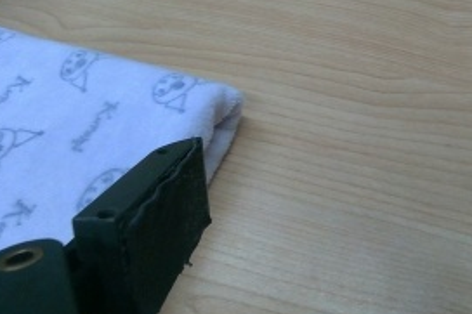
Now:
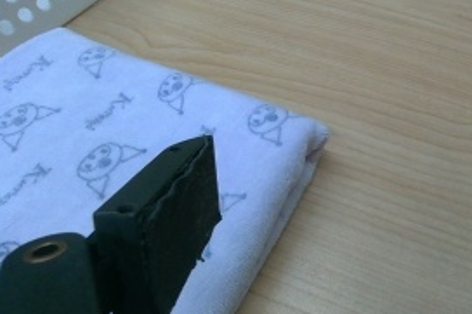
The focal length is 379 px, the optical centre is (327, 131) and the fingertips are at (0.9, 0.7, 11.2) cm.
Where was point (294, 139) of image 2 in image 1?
[198, 105]
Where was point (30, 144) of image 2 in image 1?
out of view
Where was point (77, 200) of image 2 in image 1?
out of view
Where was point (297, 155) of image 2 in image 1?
[202, 120]
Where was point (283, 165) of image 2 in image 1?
[186, 132]
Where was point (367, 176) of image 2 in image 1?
[288, 139]
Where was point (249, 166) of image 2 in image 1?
[150, 137]
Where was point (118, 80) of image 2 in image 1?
[16, 63]
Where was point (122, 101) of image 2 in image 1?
[20, 84]
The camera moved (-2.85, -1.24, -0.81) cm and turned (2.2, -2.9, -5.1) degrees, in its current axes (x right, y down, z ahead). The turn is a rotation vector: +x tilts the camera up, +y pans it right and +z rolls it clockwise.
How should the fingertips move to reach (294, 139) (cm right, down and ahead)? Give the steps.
Same point in image 1: (198, 105)
Lens distortion: small
With the camera's turn undone = (198, 105) rotated by (-2.2, 2.9, 5.1) degrees = (221, 110)
Shift in x = 221 − 294 = -73 px
Pixels from centre = 221 − 327 = -106 px
Depth = (focal length × move right − pixels from centre × move ahead) ÷ shift = (379 × (-2.85) − (-106) × (-0.81)) ÷ (-73) = (-1080.15 − 85.86) ÷ (-73) = -1166.01 ÷ (-73) = 16.0 cm
Right of the camera = (x − centre x) × depth ÷ focal length = (294 − 327) × 16.0 ÷ 379 = -1.4 cm
Down from the camera = (y − centre y) × depth ÷ focal length = (139 − 131) × 16.0 ÷ 379 = 0.3 cm
From the fingertips = (right, down, depth) − fingertips = (-1.4, 0.3, 16.0) − (0.9, 0.7, 11.2) = (-2.3, -0.4, 4.8) cm
Would the fingertips close on that exact spot? no
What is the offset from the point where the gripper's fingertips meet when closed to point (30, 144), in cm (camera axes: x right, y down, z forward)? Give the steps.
Same point in image 1: out of view, so can't triangulate
Depth by eye ≈ 17.6 cm
Right of the camera ≈ -14.0 cm
Down from the camera ≈ 0.6 cm
From the fingertips = (right, down, depth) − fingertips = (-14.0, 0.6, 17.6) − (0.9, 0.7, 11.2) = (-14.9, -0.1, 6.4) cm
Would the fingertips close on that exact spot? no
